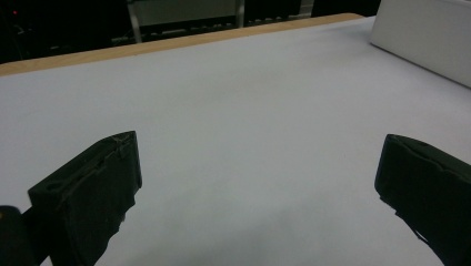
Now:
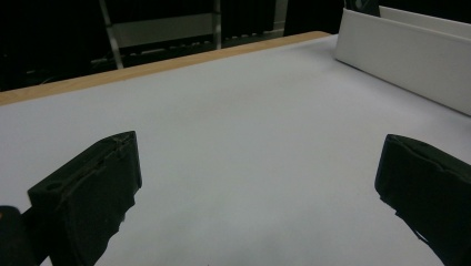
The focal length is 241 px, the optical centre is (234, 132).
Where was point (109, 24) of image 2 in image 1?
[130, 1]
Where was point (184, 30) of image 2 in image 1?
[206, 10]
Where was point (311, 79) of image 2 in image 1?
[342, 64]
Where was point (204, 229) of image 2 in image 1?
[209, 229]
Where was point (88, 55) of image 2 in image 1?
[108, 32]
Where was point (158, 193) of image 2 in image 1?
[160, 182]
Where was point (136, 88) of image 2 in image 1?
[148, 64]
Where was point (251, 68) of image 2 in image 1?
[274, 49]
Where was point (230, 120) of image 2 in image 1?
[247, 104]
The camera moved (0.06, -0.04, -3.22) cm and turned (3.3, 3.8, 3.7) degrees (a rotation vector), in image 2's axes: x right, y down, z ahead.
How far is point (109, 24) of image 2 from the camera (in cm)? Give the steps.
In image 1: (130, 1)
Lens distortion: small
With the camera's turn undone = (130, 1) rotated by (-3.3, -3.8, -3.7) degrees = (106, 22)
Parallax in x = 106 − 109 = -3 px, too small to triangulate
Estimated depth ≈ 142.5 cm
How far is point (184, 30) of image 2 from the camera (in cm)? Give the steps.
In image 1: (206, 10)
Lens distortion: small
With the camera's turn undone = (206, 10) rotated by (-3.3, -3.8, -3.7) degrees = (183, 28)
Parallax in y = 28 − 30 = -2 px, too small to triangulate
Estimated depth ≈ 171.4 cm
